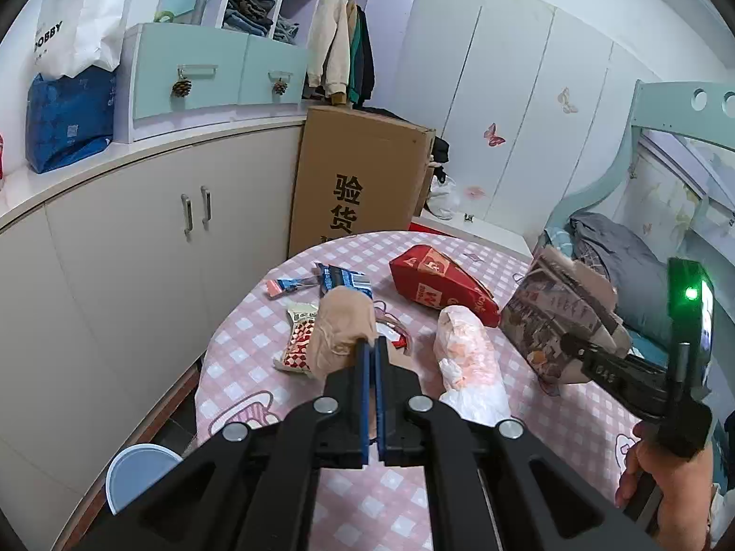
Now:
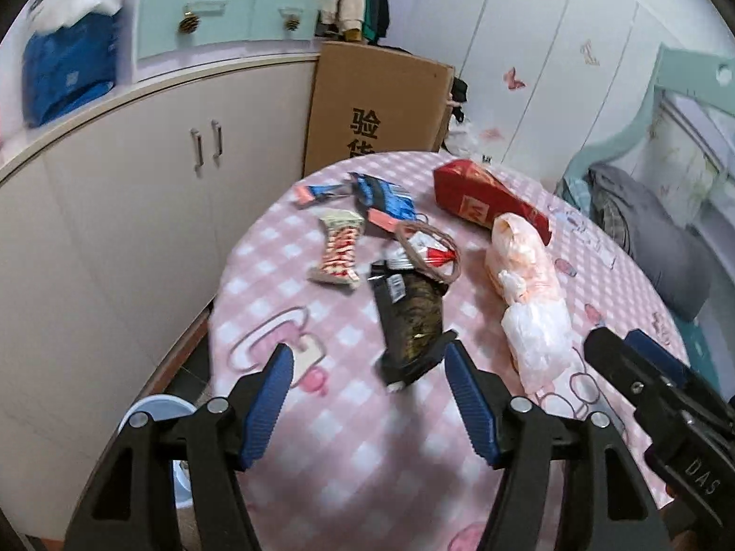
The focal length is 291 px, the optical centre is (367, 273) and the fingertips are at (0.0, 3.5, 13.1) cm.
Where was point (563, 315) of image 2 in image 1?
[499, 396]
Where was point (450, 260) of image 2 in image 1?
[401, 347]
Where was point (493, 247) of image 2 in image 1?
[438, 336]
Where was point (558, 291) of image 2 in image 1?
[496, 375]
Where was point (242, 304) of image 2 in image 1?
[220, 386]
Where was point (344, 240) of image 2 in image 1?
[304, 334]
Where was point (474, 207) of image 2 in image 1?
[428, 293]
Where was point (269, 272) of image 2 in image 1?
[243, 359]
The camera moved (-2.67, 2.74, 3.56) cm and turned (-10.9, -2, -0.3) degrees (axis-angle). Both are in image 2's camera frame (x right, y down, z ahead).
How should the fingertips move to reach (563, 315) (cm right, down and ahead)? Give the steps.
Match in image 1: (499, 396)
Lens distortion: too large to triangulate
Estimated depth ≈ 15.5 cm
Right of the camera ≈ 12.7 cm
Down from the camera ≈ 2.7 cm
From the fingertips = (right, down, depth) − fingertips = (12.7, 2.7, 15.5) − (0.0, 3.5, 13.1) = (12.7, -0.8, 2.4) cm
Between the fingers? no
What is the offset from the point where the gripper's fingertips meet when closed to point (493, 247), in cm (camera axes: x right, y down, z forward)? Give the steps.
Match in image 1: (438, 336)
Lens distortion: too large to triangulate
Estimated depth ≈ 19.9 cm
Right of the camera ≈ 9.3 cm
Down from the camera ≈ -1.9 cm
From the fingertips = (right, down, depth) − fingertips = (9.3, -1.9, 19.9) − (0.0, 3.5, 13.1) = (9.3, -5.4, 6.8) cm
Between the fingers? no
